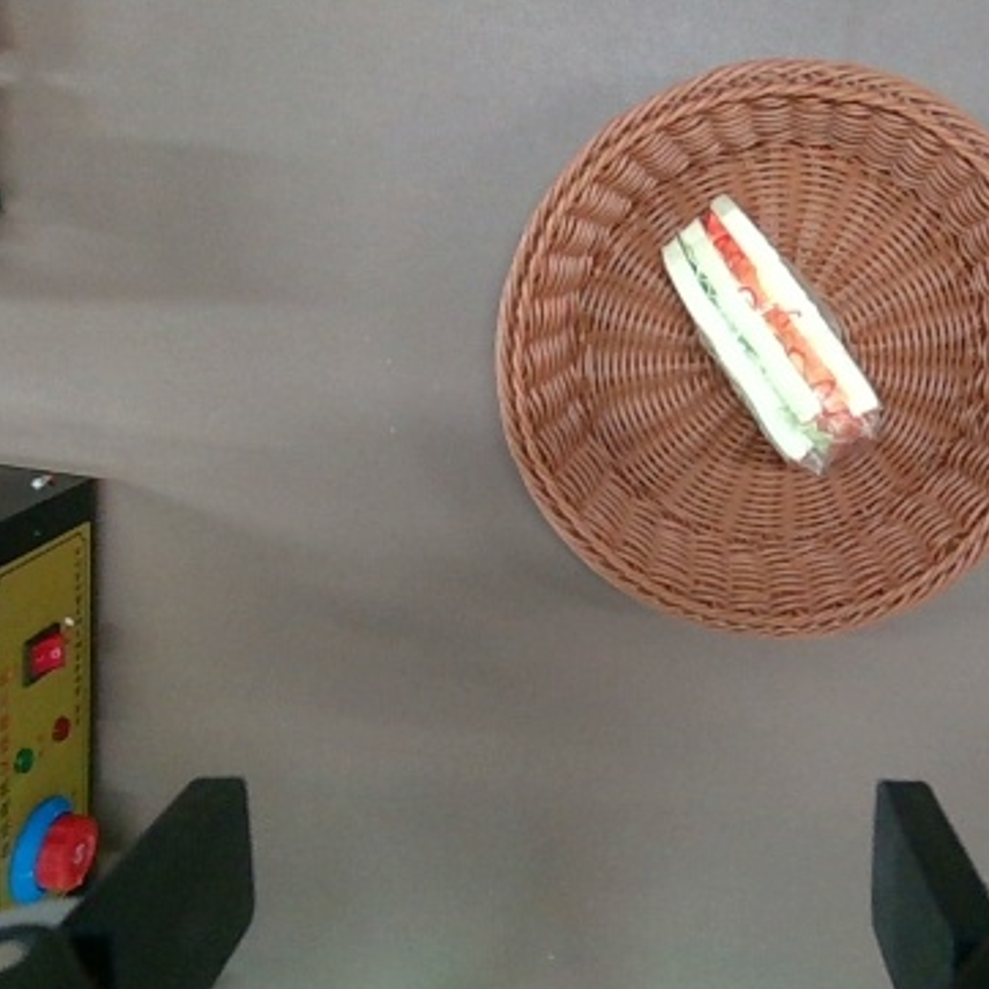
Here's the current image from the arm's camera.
Q: Should the sandwich at (771, 334) be moved right in order to line up with the stationary gripper? Yes or no?
A: No
Q: which way does the round reddish-brown basket at (588, 474) need to move to get to the sandwich at (771, 334)? left or right?
A: Right
